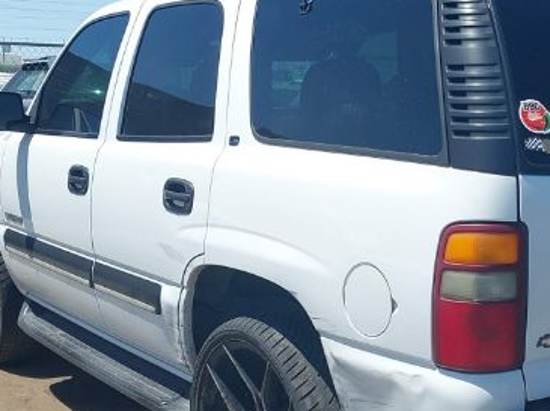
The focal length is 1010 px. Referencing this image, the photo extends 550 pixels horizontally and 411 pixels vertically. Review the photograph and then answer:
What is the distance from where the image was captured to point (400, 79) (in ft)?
10.2

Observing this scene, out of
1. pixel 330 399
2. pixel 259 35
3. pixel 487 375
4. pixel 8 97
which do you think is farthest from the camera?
pixel 8 97

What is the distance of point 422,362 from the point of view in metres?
2.79

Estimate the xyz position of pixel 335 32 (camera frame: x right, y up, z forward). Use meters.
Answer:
(0.21, 0.59, 3.46)

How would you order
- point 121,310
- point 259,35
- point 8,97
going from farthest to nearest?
point 8,97
point 121,310
point 259,35

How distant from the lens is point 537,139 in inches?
109

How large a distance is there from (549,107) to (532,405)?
33.2 inches

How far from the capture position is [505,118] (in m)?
2.75

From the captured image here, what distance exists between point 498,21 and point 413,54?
0.30 metres

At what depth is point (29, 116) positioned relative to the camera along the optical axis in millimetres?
5418

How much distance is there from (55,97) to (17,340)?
5.36 ft

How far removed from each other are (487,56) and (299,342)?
1.16 meters

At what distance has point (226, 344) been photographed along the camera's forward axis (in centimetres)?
363

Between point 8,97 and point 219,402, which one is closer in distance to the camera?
point 219,402

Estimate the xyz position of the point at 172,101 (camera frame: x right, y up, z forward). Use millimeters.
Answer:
(-409, 422, 4215)

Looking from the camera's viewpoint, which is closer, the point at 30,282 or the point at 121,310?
the point at 121,310

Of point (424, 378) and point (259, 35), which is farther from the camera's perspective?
point (259, 35)

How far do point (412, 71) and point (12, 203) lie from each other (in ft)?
10.3

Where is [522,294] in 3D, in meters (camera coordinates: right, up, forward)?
(0.67, -0.24, 2.68)

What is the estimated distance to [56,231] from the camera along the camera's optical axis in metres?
5.03

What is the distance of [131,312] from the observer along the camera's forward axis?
4378mm

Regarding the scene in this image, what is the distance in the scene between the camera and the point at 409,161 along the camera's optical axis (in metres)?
2.94

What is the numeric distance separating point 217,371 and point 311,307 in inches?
29.5
